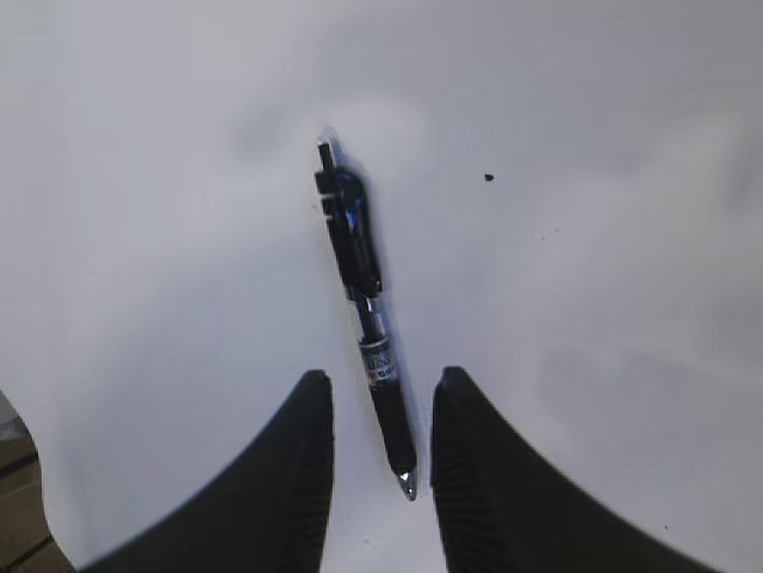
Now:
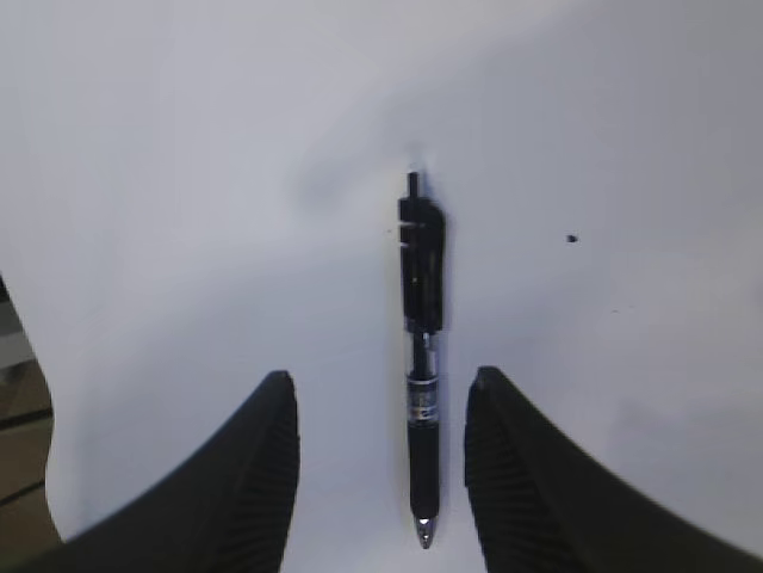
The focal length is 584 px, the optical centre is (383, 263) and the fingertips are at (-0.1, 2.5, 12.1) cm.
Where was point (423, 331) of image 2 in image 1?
[365, 296]
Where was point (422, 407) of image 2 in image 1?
[378, 368]
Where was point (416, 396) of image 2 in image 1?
[371, 360]
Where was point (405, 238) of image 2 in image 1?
[328, 210]
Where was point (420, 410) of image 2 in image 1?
[376, 371]
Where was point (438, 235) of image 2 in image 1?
[359, 201]
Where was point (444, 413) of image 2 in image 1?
[402, 368]
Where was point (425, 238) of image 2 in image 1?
[346, 206]
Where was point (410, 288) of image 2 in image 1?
[344, 257]
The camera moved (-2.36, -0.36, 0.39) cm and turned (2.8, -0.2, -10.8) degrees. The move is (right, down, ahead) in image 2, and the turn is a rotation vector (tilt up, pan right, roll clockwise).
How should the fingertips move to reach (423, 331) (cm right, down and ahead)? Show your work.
In image 1: (365, 296)
Lens distortion: small
Without the rotation = (365, 296) rotated by (-2.8, 0.2, 10.8) degrees = (358, 321)
Shift in x = 358 − 423 = -65 px
Pixels from centre = 358 − 383 = -25 px
Depth = (focal length × move right − pixels from centre × move ahead) ÷ shift = (584 × (-2.36) − (-25) × 0.39) ÷ (-65) = (-1378.24 − (-9.75)) ÷ (-65) = -1368.49 ÷ (-65) = 21.1 cm
Right of the camera = (x − centre x) × depth ÷ focal length = (423 − 383) × 21.1 ÷ 584 = 1.4 cm
Down from the camera = (y − centre y) × depth ÷ focal length = (331 − 263) × 21.1 ÷ 584 = 2.5 cm
From the fingertips = (right, down, depth) − fingertips = (1.4, 2.5, 21.1) − (-0.1, 2.5, 12.1) = (1.5, 0.0, 9.0) cm
Is that point where the fingertips would close? no
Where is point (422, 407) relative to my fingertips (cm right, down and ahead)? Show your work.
In image 1: (378, 368)
Lens distortion: small
Without the rotation = (378, 368) rotated by (-2.8, 0.2, 10.8) degrees = (358, 395)
Shift in x = 358 − 422 = -64 px
Pixels from centre = 358 − 383 = -25 px
Depth = (focal length × move right − pixels from centre × move ahead) ÷ shift = (584 × (-2.36) − (-25) × 0.39) ÷ (-64) = (-1378.24 − (-9.75)) ÷ (-64) = -1368.49 ÷ (-64) = 21.4 cm
Right of the camera = (x − centre x) × depth ÷ focal length = (422 − 383) × 21.4 ÷ 584 = 1.4 cm
Down from the camera = (y − centre y) × depth ÷ focal length = (407 − 263) × 21.4 ÷ 584 = 5.3 cm
From the fingertips = (right, down, depth) − fingertips = (1.4, 5.3, 21.4) − (-0.1, 2.5, 12.1) = (1.5, 2.8, 9.3) cm
Is that point where the fingertips would close? no
